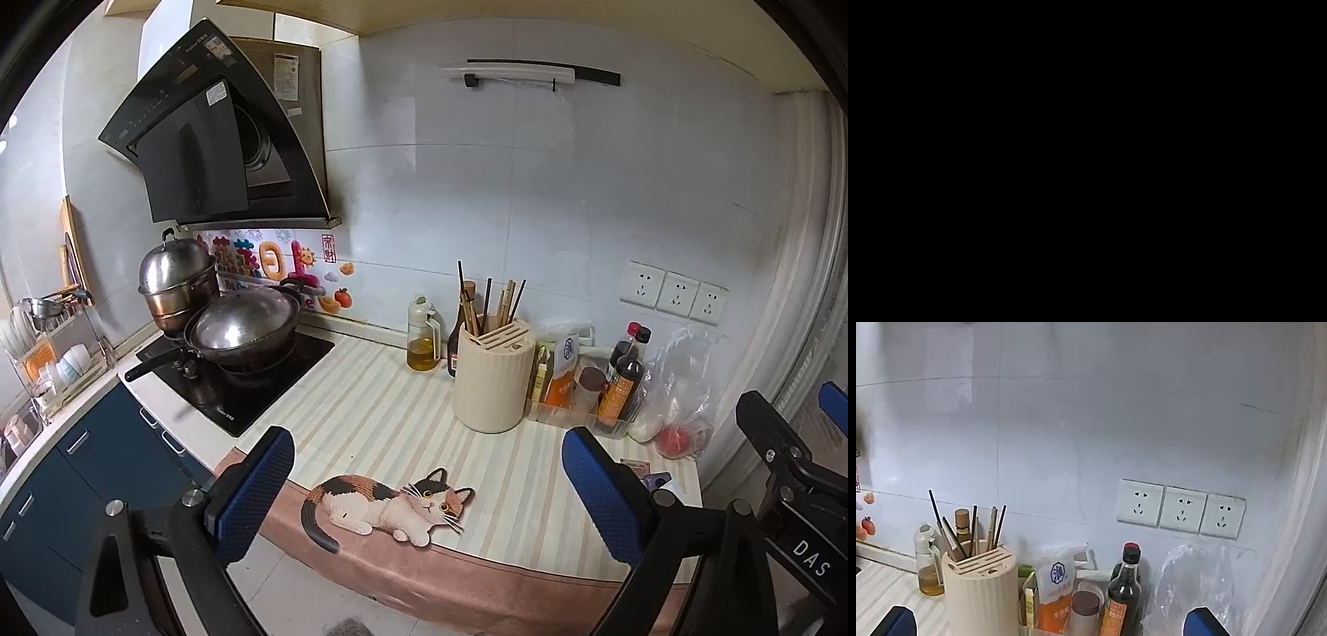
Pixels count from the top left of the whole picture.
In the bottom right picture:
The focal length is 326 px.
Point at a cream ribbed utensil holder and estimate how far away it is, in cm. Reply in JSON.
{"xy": [982, 604], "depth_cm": 57.4}
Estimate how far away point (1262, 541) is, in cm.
60.1
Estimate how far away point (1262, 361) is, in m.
0.47
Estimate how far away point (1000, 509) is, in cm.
72.9
